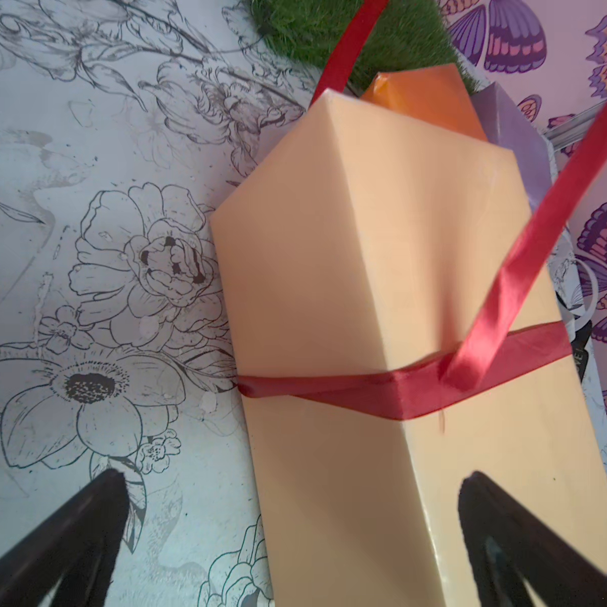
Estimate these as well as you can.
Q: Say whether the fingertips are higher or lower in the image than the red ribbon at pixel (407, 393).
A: lower
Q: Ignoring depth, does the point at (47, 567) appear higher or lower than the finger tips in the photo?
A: lower
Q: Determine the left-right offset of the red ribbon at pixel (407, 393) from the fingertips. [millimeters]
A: 41 mm to the right
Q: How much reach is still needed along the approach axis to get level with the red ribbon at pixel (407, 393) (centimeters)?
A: 3.3 cm
